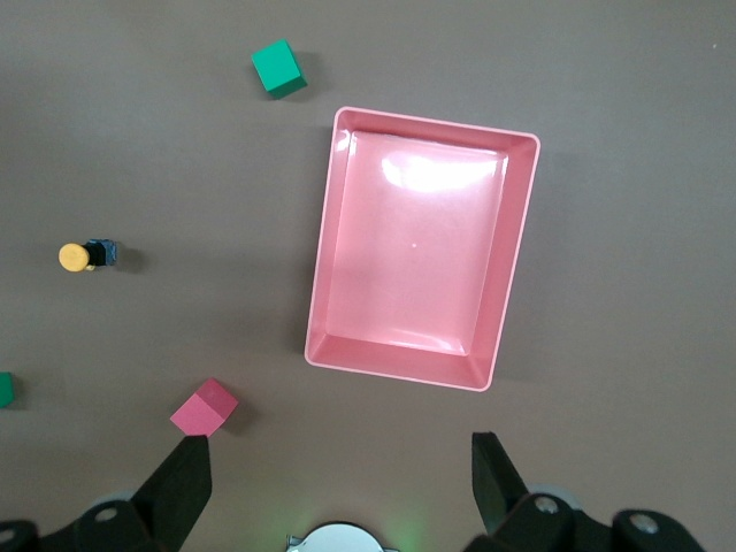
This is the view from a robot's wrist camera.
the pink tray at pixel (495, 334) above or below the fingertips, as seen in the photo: above
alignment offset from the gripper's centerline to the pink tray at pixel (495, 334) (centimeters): right by 17.3 / down by 5.8
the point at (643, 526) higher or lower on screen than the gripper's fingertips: lower
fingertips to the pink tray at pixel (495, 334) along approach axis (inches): 15.6
